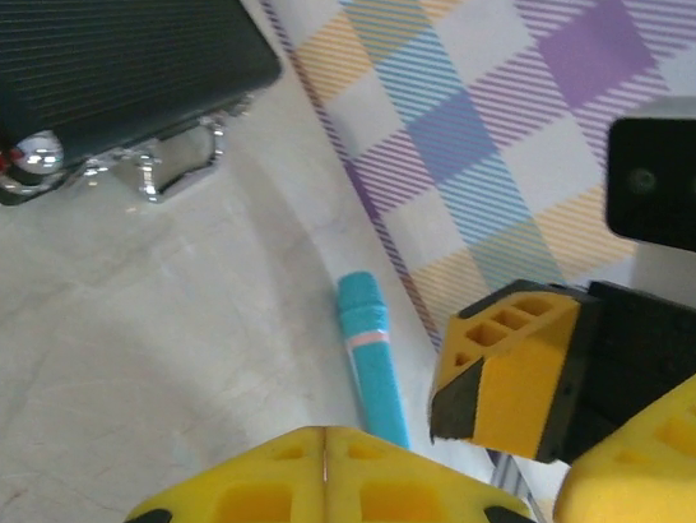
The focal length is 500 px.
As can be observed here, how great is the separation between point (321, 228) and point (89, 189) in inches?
10.21

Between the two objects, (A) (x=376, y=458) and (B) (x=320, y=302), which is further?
(B) (x=320, y=302)

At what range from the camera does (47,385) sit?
0.247 meters

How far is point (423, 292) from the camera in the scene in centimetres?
69.5

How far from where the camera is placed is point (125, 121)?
0.908ft

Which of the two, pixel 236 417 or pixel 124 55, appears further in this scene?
pixel 236 417

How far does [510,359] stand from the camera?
147 mm

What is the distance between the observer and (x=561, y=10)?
0.560 metres

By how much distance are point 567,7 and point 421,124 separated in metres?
0.201

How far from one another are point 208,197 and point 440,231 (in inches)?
13.89

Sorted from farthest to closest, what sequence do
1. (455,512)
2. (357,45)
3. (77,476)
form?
(357,45)
(77,476)
(455,512)

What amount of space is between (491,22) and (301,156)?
0.896 feet

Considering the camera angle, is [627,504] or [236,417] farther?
[236,417]

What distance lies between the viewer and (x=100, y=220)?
1.027 ft

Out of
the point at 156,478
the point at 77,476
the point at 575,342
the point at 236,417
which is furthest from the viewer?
the point at 236,417

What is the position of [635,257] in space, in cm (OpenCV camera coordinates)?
(10.0, -0.2, 17.8)

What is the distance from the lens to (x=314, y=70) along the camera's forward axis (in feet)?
2.286

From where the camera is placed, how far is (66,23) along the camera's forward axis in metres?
0.269

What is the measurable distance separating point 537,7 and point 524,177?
0.620ft

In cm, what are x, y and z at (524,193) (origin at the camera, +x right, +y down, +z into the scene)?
(21.3, -8.2, 61.7)

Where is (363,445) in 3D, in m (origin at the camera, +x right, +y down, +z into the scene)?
(0.002, 0.029, 0.079)

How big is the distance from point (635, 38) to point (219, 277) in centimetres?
49.4

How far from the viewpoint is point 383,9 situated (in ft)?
2.098
